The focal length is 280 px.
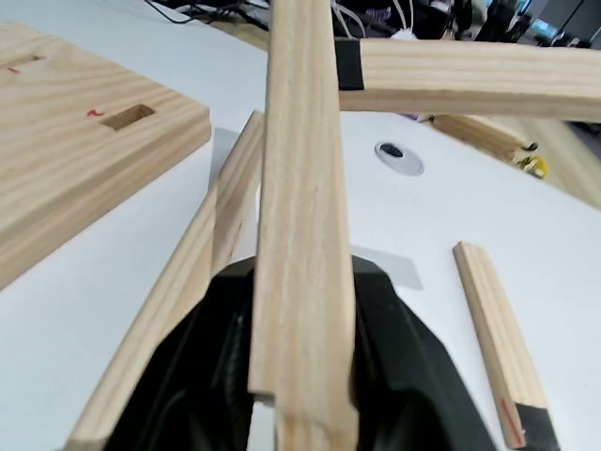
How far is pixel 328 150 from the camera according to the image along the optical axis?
86 mm

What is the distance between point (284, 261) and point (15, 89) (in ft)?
0.683

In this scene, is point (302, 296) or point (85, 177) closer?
point (302, 296)

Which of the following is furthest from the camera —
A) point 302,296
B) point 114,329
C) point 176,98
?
point 176,98

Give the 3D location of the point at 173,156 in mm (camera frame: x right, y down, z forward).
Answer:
(-84, -56, 189)

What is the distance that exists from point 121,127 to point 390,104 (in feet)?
0.520

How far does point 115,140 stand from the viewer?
0.515 ft

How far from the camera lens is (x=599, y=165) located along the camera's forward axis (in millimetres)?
591

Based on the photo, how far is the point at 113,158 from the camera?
5.81 inches

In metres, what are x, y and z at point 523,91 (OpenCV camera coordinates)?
(0.096, -0.065, 0.122)

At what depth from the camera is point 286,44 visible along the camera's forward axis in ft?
0.343

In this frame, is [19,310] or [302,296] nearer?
[302,296]

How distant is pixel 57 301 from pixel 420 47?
0.629 feet

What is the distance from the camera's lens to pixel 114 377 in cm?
9.6

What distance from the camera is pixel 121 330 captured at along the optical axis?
121mm

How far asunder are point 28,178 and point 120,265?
5.3cm

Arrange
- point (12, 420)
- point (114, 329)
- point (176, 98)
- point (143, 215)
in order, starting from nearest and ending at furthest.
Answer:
point (12, 420) → point (114, 329) → point (143, 215) → point (176, 98)

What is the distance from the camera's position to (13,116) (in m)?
0.146

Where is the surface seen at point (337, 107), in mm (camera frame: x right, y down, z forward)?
(12, -44, 94)

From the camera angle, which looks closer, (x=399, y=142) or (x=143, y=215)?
(x=143, y=215)

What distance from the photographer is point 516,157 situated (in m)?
0.444

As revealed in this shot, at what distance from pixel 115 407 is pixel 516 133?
0.557m

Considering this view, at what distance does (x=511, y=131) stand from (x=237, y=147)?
451mm
